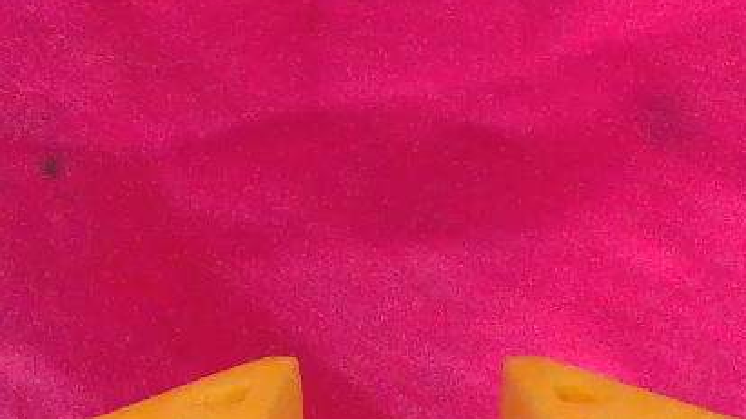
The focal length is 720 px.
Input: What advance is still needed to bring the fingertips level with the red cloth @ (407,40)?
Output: Close to 1.1 in.
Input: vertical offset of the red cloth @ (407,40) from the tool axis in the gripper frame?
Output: Move 1.5 in up.
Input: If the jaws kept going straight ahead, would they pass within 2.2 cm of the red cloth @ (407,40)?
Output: no
